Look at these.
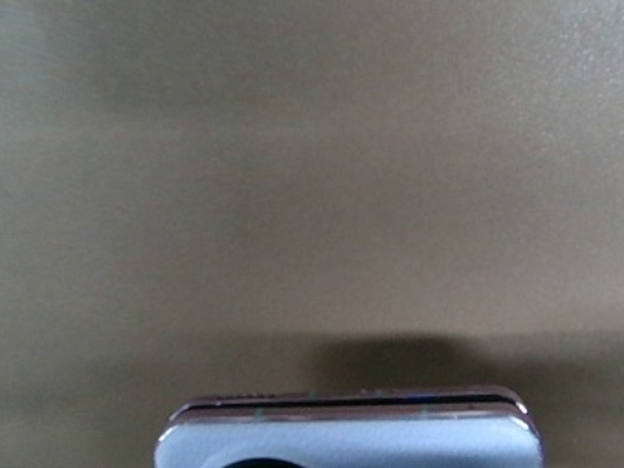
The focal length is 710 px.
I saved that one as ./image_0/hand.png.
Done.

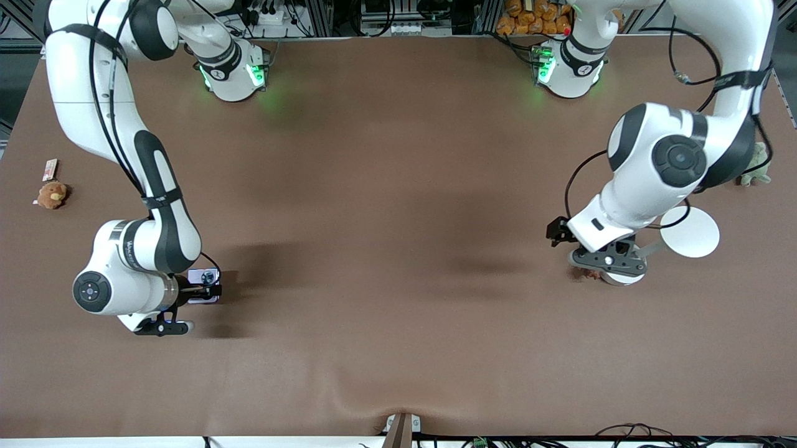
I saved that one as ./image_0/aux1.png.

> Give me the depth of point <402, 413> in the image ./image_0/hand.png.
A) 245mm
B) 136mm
B
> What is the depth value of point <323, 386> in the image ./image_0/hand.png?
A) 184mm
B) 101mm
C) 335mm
A
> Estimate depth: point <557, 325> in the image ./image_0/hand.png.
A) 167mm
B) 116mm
A
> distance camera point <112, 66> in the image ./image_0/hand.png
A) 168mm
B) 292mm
A
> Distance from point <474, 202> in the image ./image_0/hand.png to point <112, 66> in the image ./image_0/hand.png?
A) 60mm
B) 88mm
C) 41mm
B
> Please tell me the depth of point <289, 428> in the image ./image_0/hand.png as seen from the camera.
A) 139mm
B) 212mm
A
